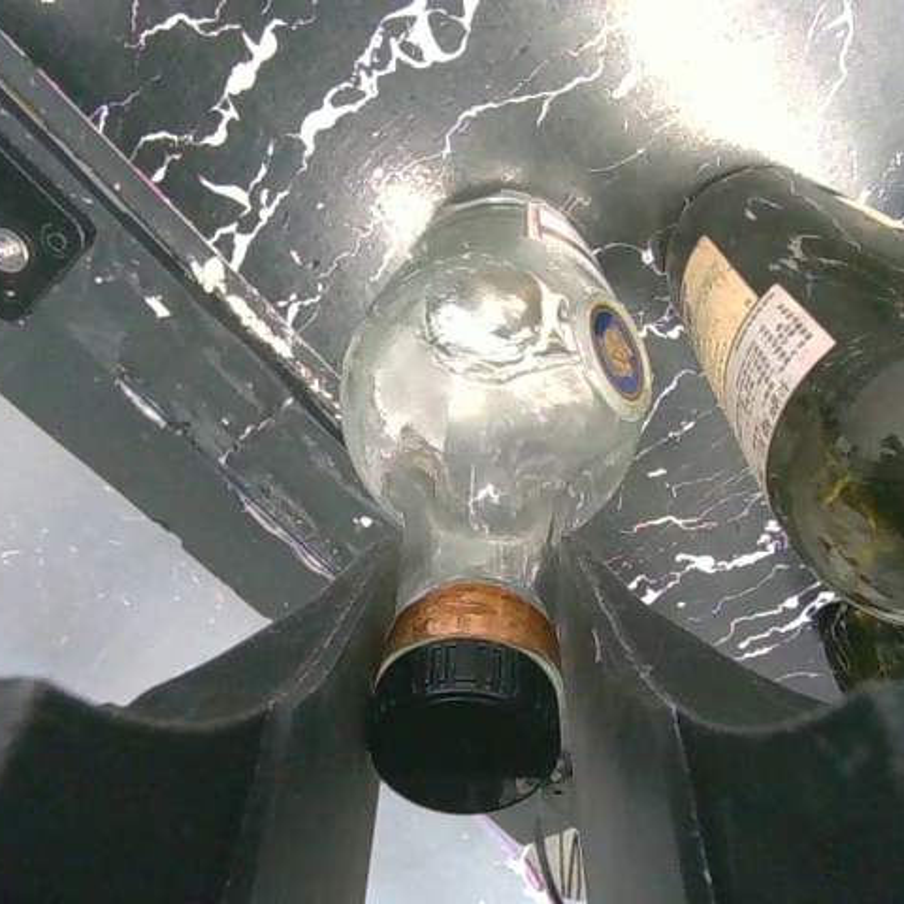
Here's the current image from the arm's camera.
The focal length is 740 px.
After a horizontal flip of this photo, the gripper would be on which side of the dark bottle at <869, 648>: right or left?
Right
If I rotate the picture 90 degrees clockwise, is the gripper above or below the dark bottle at <869, 648>?
Above
If a function returns true when its first argument is nearer the camera, does `check(the dark bottle at <869, 648>, the black cap at <468, 726>)` return true?
No
